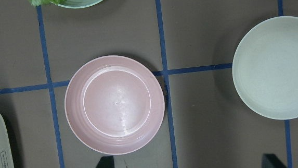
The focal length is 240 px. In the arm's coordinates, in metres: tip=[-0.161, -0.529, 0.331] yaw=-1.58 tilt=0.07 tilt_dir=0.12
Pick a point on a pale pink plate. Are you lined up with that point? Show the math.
Pale pink plate: pixel (115, 104)
Where the gripper would land: (176, 94)
Error right in the image ~ -0.130 m
Error up in the image ~ -0.019 m
Image right, in the arm's axes = (cos(yaw), sin(yaw)) = (cos(-1.58), sin(-1.58)) = (-0.009, -1.000)
Image up, in the arm's axes = (-sin(yaw), cos(yaw)) = (1.000, -0.009)
Move = error right * image right + error up * image up = -0.130 * (-0.009, -1.000) + (-0.019) * (1.000, -0.009) = (-0.018, 0.130) m
Target = tip + move = (-0.161, -0.529) + (-0.018, 0.130) = (-0.179, -0.399) m
Length of the move = sqrt((-0.018)**2 + 0.130**2) = 0.131 m
Lined up (within 0.02 m)? 0.131 >= 0.02, so no
